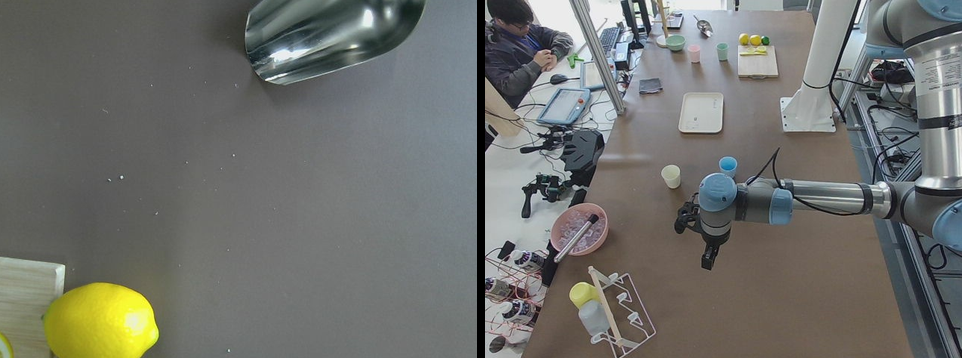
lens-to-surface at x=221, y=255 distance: 13.0 inches
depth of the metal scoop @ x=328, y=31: 11.9 inches
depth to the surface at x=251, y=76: 12.7 inches
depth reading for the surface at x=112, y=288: 11.6 inches
